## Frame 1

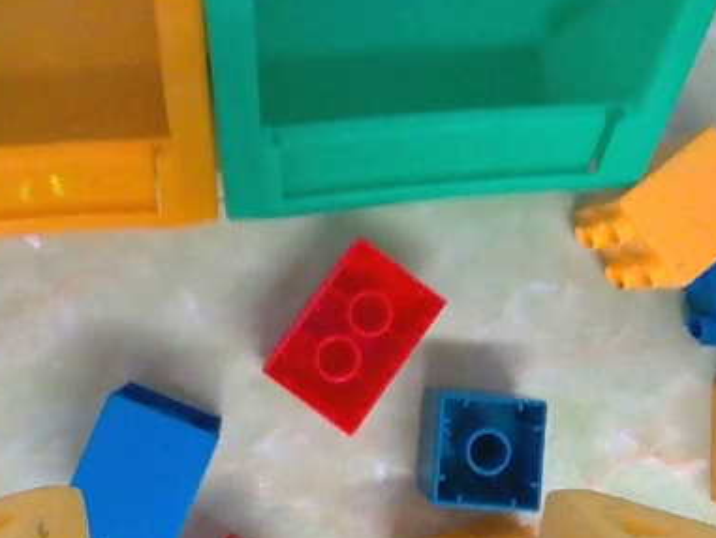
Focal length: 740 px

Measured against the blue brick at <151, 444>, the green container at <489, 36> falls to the right in the image.
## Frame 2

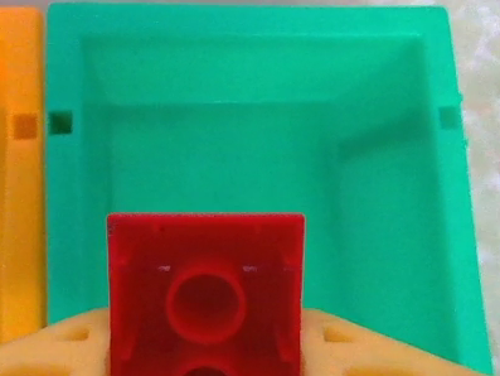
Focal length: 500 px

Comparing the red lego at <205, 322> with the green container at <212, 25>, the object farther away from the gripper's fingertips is the green container.
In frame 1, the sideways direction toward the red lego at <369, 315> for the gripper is right.
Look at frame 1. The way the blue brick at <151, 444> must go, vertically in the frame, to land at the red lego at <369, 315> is up.
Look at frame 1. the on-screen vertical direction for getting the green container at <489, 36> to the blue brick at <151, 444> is down
